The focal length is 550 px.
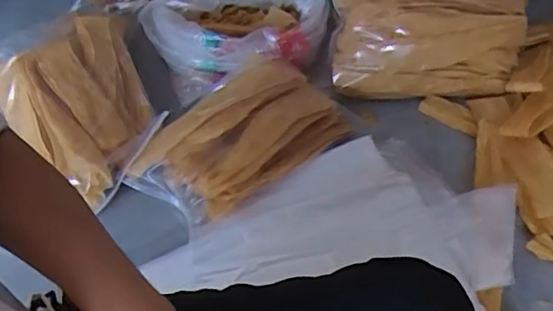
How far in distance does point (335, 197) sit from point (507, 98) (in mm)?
445

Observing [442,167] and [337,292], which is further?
[442,167]

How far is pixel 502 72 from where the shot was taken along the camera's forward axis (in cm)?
111.4

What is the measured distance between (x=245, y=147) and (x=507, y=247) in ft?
1.583

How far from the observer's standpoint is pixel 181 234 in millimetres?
1033

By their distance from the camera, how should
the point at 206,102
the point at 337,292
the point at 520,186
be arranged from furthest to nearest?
the point at 206,102, the point at 520,186, the point at 337,292

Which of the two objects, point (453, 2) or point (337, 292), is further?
point (453, 2)

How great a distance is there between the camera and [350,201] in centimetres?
96.1

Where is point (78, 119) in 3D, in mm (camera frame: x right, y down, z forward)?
(-388, -71, 1071)

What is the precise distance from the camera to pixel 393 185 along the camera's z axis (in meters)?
0.970

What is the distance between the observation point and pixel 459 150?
1056 millimetres

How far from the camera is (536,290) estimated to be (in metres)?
0.901

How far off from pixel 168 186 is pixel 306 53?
1.375 ft

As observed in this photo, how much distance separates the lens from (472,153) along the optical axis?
1048 mm

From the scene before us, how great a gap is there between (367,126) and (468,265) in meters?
0.342

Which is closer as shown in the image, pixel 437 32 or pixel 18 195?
pixel 18 195

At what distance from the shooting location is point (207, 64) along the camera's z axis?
46.89 inches

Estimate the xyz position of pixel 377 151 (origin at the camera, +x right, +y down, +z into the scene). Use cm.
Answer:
(20.0, -0.9, 108.1)

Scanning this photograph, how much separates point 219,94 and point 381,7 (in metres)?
0.368

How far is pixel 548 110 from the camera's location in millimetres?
1049

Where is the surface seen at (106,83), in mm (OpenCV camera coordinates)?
(-360, -153, 1160)

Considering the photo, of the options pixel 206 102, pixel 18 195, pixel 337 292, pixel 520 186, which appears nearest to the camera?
pixel 18 195

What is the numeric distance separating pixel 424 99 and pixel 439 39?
5.04 inches
